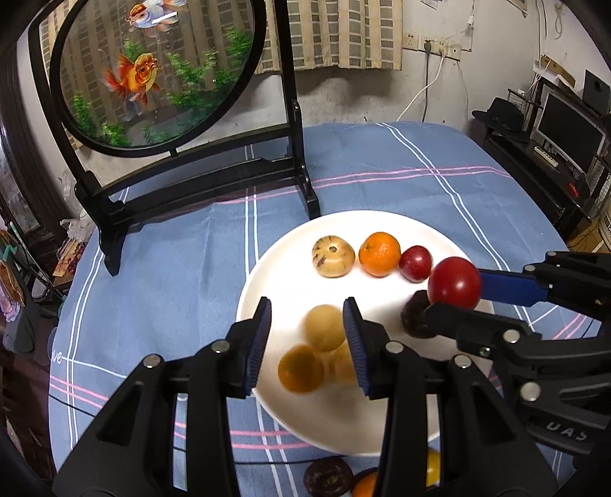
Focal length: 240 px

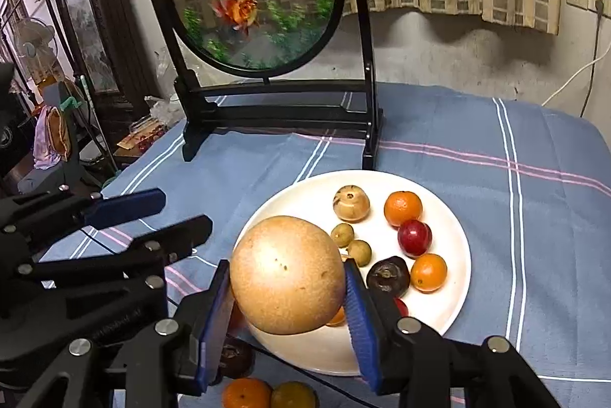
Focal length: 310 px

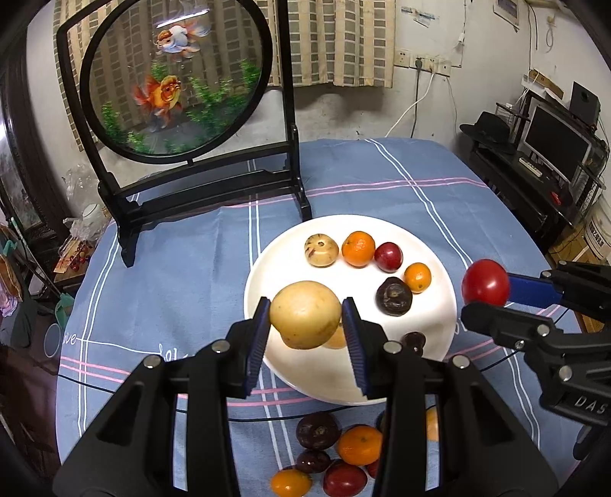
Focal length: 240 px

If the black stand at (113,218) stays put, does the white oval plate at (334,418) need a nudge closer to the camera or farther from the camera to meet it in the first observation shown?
farther
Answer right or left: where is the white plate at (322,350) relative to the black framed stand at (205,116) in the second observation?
right
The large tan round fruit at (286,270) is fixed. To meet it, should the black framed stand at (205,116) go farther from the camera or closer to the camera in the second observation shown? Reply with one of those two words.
closer
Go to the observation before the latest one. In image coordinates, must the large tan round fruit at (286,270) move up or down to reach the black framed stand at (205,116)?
up
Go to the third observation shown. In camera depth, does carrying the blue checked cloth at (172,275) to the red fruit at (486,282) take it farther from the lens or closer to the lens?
closer
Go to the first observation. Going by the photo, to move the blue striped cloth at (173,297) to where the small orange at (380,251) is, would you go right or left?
right
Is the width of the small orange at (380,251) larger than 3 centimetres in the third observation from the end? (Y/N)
Y
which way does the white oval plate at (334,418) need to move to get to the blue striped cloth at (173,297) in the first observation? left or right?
left
